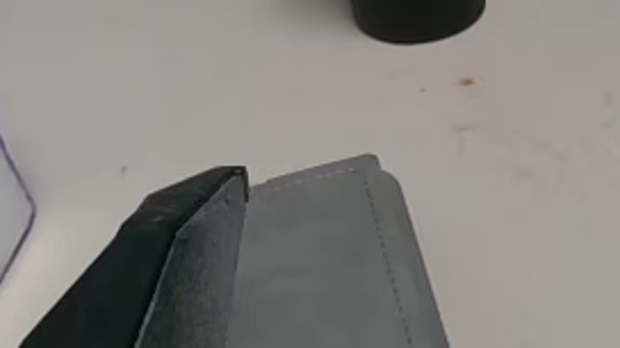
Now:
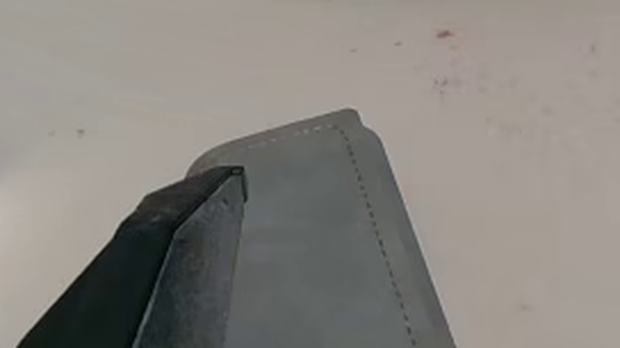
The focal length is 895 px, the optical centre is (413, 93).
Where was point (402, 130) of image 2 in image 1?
[422, 174]
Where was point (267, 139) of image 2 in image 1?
[294, 181]
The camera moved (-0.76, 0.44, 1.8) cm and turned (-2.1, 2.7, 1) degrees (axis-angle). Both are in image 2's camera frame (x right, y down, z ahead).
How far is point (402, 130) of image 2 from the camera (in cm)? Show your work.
Same point in image 1: (422, 174)
Lens distortion: small
Without the rotation = (422, 174) rotated by (2.1, -2.7, -1) degrees = (381, 141)
Parallax in x = 381 - 402 = -21 px
Pixels from centre = 381 - 413 = -32 px
Depth = (focal length × move right - pixels from centre × move ahead) / parallax = (895 × (-0.76) - (-32) × 1.8) / (-21) = (-680.2 - (-57.6)) / (-21) = -622.6 / (-21) = 29.6 cm
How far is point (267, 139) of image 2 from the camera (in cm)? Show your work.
Same point in image 1: (294, 181)
Lens distortion: small
Without the rotation = (294, 181) rotated by (2.1, -2.7, -1) degrees = (252, 151)
Parallax in x = 252 - 267 = -15 px
Pixels from centre = 252 - 413 = -161 px
Depth = (focal length × move right - pixels from centre × move ahead) / parallax = (895 × (-0.76) - (-161) × 1.8) / (-15) = (-680.2 - (-289.8)) / (-15) = -390.4 / (-15) = 26.0 cm
